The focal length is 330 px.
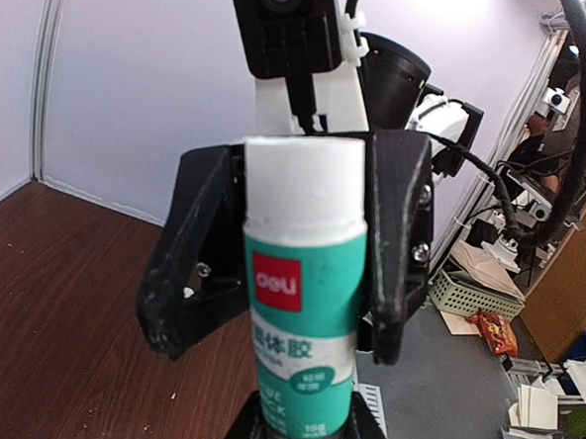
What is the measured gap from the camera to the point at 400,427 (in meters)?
0.431

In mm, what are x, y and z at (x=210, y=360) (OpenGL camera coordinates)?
(-121, -203, -445)

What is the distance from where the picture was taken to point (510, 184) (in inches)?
25.02

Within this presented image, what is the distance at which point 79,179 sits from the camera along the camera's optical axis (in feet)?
2.302

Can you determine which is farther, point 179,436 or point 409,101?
point 179,436

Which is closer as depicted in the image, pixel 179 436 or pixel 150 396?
pixel 179 436

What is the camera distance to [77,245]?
0.533m

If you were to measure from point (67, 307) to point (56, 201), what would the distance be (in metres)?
0.318

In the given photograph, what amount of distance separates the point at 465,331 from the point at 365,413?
0.780 meters

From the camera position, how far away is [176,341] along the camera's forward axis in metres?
0.075

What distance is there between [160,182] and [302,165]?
0.721m

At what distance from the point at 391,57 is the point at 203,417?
0.430 meters

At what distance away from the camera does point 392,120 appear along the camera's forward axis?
7.48 inches

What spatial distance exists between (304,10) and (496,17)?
0.660 m

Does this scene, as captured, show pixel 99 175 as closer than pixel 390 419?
No

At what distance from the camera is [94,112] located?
630mm

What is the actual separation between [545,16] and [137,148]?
92.9 centimetres

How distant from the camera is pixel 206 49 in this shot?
576 mm

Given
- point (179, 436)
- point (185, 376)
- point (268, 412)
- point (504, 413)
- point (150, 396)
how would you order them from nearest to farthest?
point (268, 412) < point (179, 436) < point (150, 396) < point (185, 376) < point (504, 413)

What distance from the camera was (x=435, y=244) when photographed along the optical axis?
73.5 centimetres

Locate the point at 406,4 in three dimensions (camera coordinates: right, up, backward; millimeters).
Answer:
(209, 408, -516)

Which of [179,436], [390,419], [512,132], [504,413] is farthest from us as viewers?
[512,132]

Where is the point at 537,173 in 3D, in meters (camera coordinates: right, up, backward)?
(0.517, 0.104, -0.572)
